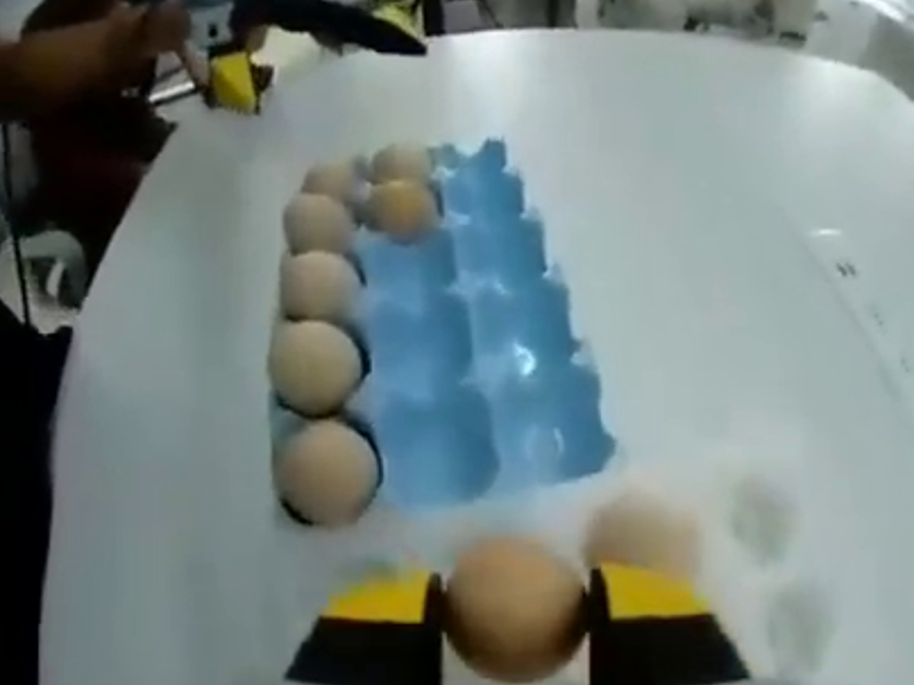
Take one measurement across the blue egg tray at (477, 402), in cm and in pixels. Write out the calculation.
Real span ≈ 9.8 cm
Edge pixels: (368, 363), (565, 293)
Span in the image = √((565 − 368)² + (363 − 293)²) = 209 px
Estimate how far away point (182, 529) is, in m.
0.179
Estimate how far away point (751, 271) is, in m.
0.285
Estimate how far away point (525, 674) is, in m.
0.089
